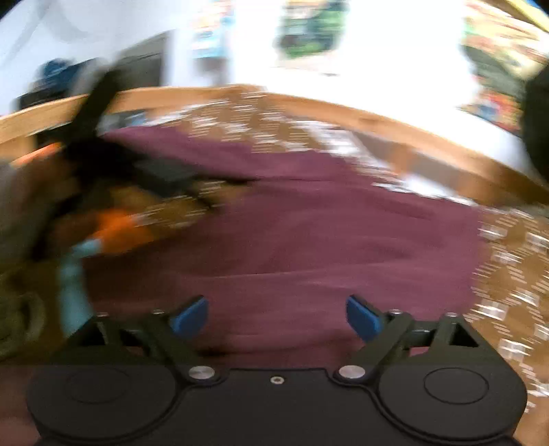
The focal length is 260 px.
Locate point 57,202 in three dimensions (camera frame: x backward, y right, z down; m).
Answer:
(-0.156, -0.185, -0.029)

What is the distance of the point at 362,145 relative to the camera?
0.62m

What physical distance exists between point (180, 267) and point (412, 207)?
0.37 meters

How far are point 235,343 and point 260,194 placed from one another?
272 mm

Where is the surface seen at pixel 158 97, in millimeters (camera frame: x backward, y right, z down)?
(-543, -307, -360)

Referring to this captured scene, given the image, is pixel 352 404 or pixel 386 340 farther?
pixel 386 340

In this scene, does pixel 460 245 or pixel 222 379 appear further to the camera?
pixel 460 245

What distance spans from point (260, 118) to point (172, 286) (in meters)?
0.45

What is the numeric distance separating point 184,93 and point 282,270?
1.933 feet

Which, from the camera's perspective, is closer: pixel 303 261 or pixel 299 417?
pixel 299 417

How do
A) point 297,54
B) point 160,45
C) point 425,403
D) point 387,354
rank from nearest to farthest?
1. point 425,403
2. point 387,354
3. point 297,54
4. point 160,45

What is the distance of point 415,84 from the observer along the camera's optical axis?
1.641 ft

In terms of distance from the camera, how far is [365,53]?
53.9 centimetres

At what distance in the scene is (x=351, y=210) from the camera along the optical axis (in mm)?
406

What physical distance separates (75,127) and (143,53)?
1.61 metres

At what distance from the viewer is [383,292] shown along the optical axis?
0.919ft

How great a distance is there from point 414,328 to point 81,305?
0.911 feet

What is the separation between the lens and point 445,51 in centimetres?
40.7

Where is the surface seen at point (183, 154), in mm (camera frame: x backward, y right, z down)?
(-433, -172, -151)

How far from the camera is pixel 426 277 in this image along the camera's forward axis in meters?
0.29

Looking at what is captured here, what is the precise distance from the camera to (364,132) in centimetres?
58.5

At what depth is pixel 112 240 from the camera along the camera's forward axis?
11.71 inches

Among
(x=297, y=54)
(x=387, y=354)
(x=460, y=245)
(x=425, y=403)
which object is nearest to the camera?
(x=425, y=403)
